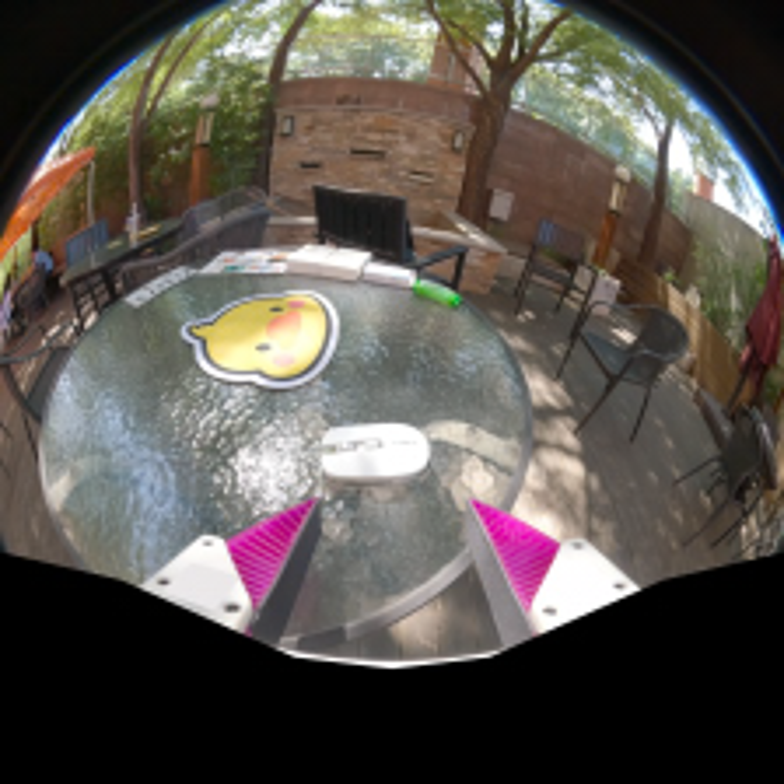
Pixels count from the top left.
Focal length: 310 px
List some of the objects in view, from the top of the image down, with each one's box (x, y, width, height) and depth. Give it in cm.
1. black metal chair: [315, 186, 154, 104]; 96.9 cm
2. white box: [490, 189, 24, 31]; 361.7 cm
3. black metal chair: [119, 203, 151, 91]; 80.3 cm
4. black metal chair: [514, 220, 81, 95]; 361.8 cm
5. white box: [588, 276, 32, 39]; 277.1 cm
6. green bottle: [413, 280, 49, 28]; 55.6 cm
7. yellow duck mouse pad: [182, 290, 158, 98]; 38.7 cm
8. white computer mouse: [322, 424, 108, 59]; 26.2 cm

